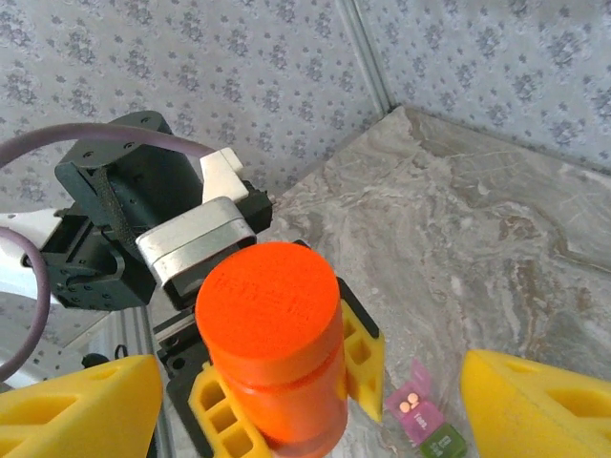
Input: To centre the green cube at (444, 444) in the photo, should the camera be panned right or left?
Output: right
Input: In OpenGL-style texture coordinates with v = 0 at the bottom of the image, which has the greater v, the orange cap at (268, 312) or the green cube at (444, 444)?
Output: the orange cap
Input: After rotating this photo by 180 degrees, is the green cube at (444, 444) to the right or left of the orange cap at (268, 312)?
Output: left
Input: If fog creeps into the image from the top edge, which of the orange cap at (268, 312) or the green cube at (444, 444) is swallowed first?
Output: the orange cap
